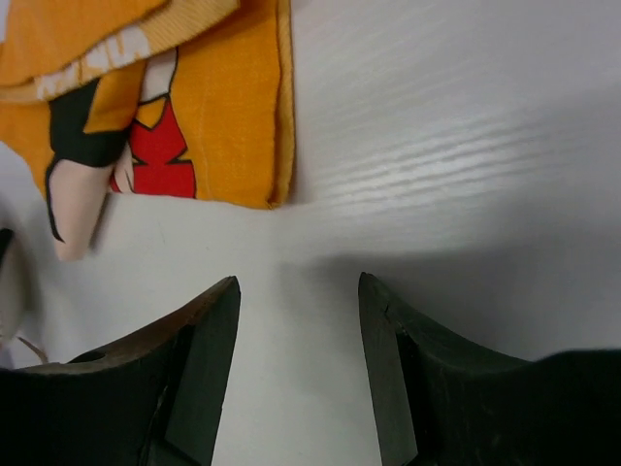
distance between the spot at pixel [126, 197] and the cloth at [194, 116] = 0.096 metres
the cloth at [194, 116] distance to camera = 0.187 metres
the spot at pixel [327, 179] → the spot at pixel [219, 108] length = 0.065 metres
